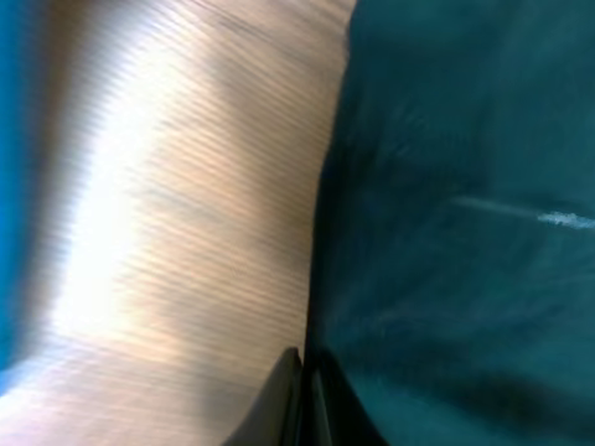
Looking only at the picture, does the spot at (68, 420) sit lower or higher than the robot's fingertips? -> lower
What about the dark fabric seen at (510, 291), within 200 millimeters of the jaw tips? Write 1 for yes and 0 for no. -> 1
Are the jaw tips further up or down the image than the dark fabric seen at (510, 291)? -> down
